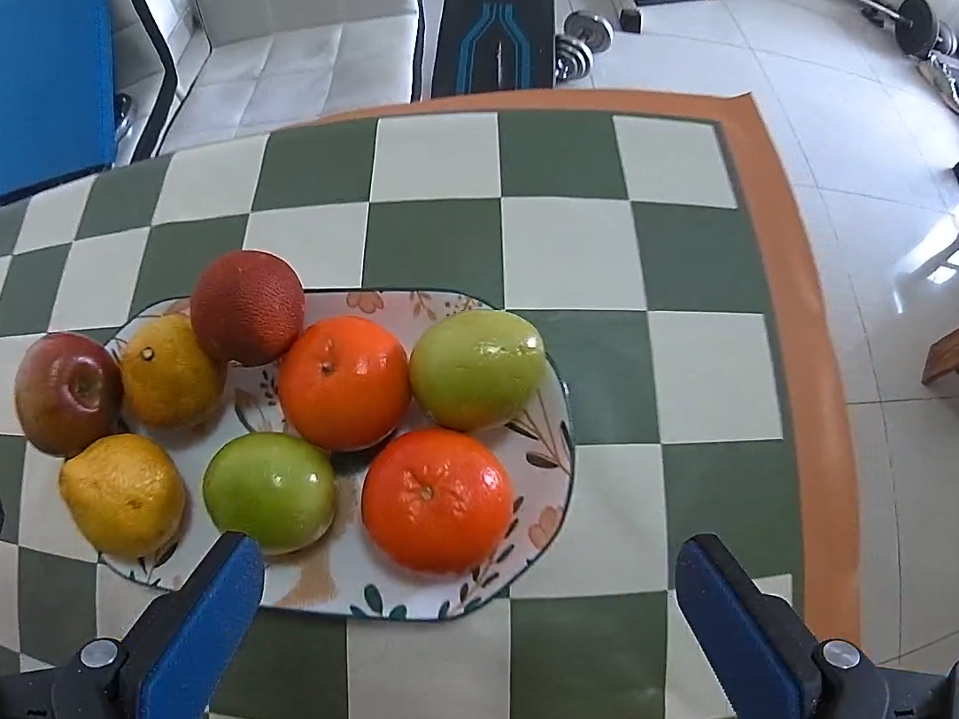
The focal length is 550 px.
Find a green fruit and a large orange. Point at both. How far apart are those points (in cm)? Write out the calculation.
Green fruit: at (478, 363), depth ≈ 22.1 cm
Large orange: at (438, 495), depth ≈ 20.8 cm
Difference in the image plane ≈ 5.4 cm
Depth difference = 22.1 − 20.8 = 1.3 cm
Total distance = √(difference in the image plane² + depth difference²) = √(5.4² + 1.3²) = 5.6 cm
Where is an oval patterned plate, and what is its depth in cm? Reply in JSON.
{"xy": [340, 575], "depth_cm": 24.0}
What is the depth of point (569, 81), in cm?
124.1
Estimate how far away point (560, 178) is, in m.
0.315
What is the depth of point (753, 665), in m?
0.075
